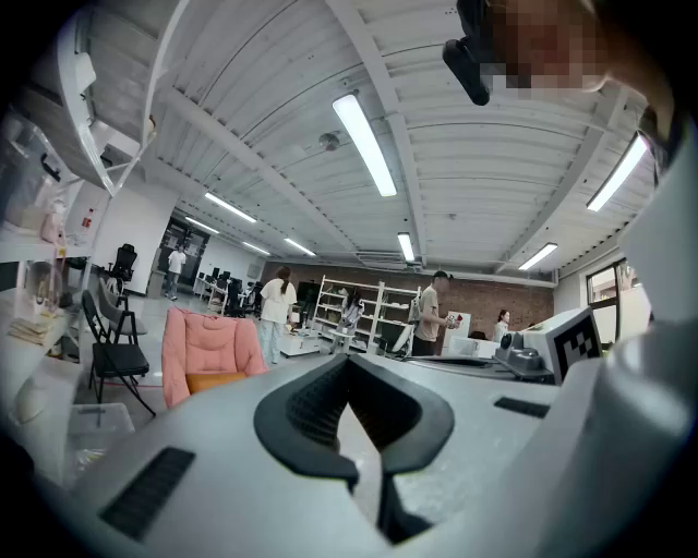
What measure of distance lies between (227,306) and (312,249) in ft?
10.226

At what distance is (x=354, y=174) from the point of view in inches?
82.34

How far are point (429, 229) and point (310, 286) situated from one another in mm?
4093

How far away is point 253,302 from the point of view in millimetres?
4857

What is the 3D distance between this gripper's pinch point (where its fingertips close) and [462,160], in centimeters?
224.1

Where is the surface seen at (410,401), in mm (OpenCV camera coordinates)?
(25, 51, 55)

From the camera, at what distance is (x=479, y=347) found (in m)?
1.584

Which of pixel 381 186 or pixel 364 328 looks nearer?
pixel 381 186

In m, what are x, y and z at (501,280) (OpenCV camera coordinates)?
(4.219, 0.121, 3.581)

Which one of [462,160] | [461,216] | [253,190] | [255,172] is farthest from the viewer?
[253,190]

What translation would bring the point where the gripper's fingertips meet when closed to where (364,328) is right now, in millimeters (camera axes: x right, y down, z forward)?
(477, 1442, 4454)

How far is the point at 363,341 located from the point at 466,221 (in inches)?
146.14

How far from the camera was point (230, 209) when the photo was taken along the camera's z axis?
9.244ft

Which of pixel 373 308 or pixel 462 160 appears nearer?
pixel 462 160

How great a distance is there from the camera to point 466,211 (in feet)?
7.122

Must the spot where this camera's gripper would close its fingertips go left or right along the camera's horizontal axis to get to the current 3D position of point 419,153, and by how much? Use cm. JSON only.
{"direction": "right", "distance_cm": 78.4}

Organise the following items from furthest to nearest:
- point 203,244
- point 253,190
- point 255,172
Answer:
point 203,244 > point 253,190 > point 255,172

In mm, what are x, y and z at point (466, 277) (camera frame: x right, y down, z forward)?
(3269, 31, 3992)

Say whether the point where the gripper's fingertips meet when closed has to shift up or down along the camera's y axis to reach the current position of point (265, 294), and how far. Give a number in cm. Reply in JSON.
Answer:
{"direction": "down", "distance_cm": 20.7}

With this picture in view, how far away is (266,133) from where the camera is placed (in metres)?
1.540

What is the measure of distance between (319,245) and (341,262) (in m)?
0.954

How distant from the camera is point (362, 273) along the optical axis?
17.439 feet

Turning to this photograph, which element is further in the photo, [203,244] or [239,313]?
[203,244]

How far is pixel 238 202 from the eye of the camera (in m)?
3.370

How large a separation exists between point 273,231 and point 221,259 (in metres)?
2.139

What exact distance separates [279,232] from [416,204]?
4.120 m

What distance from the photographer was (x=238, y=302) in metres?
3.730
